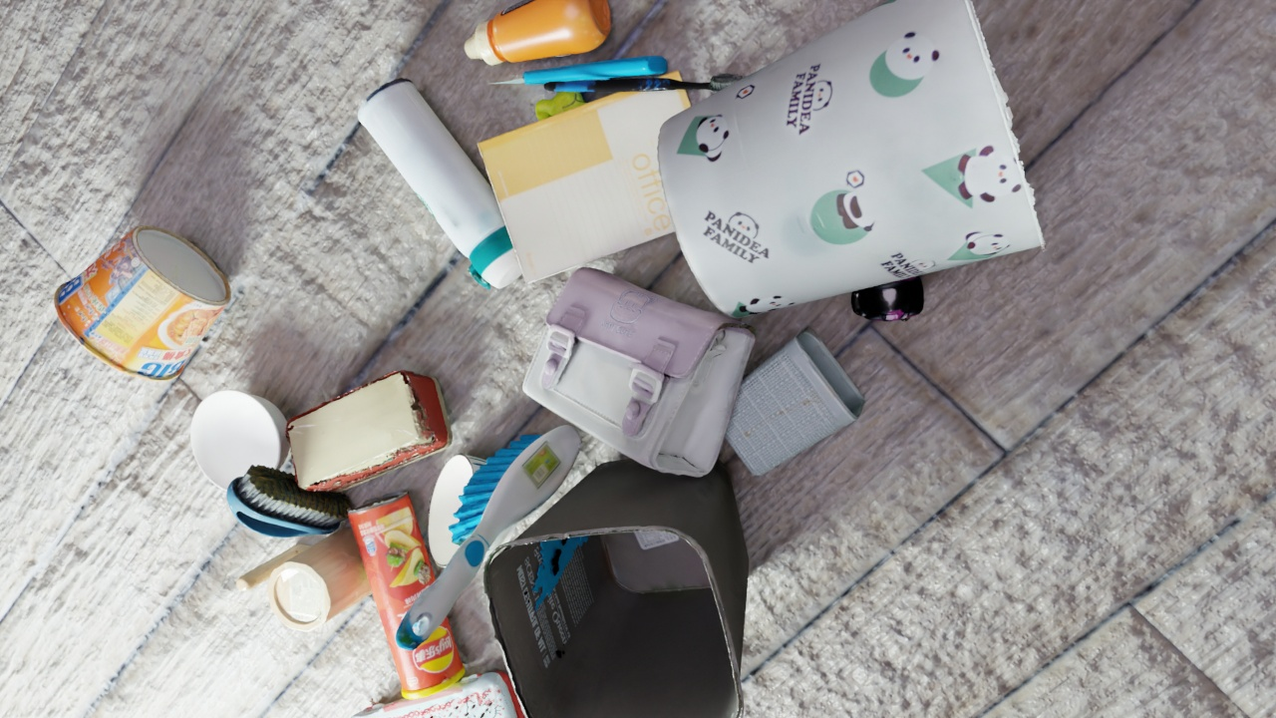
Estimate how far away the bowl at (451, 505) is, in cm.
95.3
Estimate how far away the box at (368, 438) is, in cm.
97.2
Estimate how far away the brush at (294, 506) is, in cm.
99.5
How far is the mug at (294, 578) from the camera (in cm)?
101.4
